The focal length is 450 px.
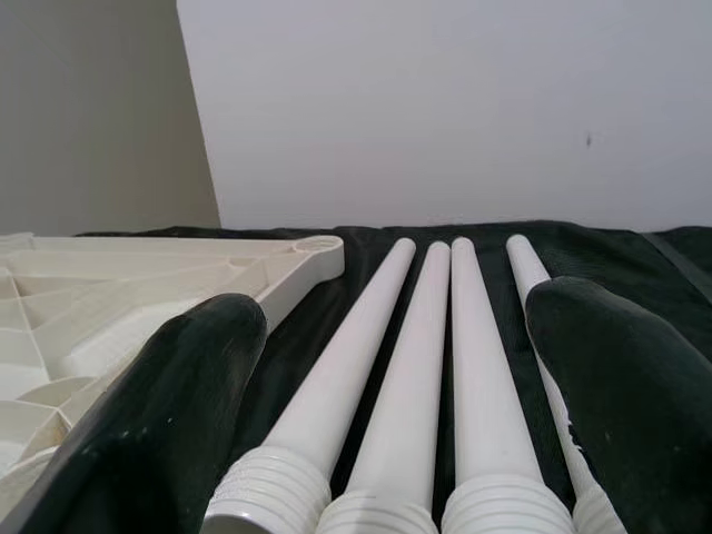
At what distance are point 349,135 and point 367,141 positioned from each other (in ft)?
0.080

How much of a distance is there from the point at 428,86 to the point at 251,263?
287 mm

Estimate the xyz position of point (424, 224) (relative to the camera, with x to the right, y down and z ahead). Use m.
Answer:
(0.084, -0.043, 0.557)

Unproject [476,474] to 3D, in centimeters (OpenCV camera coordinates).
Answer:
(4.6, 8.2, 16.9)

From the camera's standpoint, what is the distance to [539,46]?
474mm

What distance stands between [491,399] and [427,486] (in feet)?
0.178

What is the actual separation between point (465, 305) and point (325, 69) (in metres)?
0.370

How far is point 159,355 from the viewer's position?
67mm

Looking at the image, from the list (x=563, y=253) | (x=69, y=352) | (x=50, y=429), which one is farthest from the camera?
(x=563, y=253)

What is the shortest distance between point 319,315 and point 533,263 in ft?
0.639

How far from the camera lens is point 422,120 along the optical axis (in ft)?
1.738

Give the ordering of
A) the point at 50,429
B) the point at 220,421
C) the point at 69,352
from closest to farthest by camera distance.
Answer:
the point at 220,421, the point at 50,429, the point at 69,352

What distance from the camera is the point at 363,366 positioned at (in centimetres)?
26.7

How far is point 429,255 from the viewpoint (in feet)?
1.503

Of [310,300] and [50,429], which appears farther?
[310,300]

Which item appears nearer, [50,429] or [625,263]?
[50,429]

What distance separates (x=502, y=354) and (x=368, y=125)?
374mm

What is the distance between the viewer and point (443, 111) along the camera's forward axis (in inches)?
20.47

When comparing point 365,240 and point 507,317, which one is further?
point 365,240

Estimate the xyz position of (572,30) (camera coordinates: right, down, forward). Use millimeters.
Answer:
(223, -235, 462)

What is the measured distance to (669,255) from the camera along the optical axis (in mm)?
452

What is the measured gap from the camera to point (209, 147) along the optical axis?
24.71 inches

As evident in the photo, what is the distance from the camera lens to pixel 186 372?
0.218 feet
